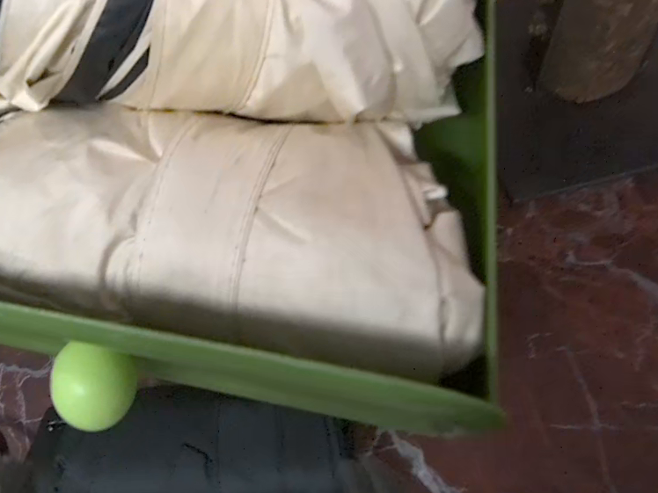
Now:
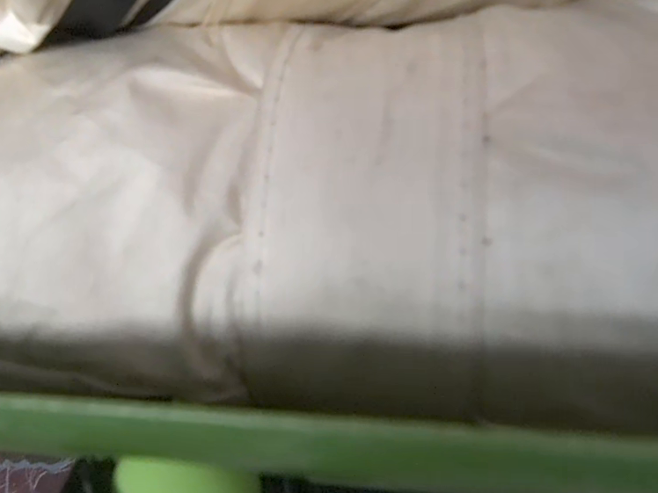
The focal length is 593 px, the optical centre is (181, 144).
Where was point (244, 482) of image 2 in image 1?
[117, 356]
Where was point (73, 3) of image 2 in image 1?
[60, 94]
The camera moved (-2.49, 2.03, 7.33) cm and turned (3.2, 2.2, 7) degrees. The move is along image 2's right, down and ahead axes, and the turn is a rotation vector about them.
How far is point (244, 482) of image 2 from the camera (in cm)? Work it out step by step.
Same point in image 1: (117, 356)
Lens distortion: small, but non-square pixels can throw off triangulation
Estimated depth ≈ 8.2 cm
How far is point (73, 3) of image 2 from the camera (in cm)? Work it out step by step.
Same point in image 1: (60, 94)
Lens distortion: small, but non-square pixels can throw off triangulation
Estimated depth ≈ 9.2 cm
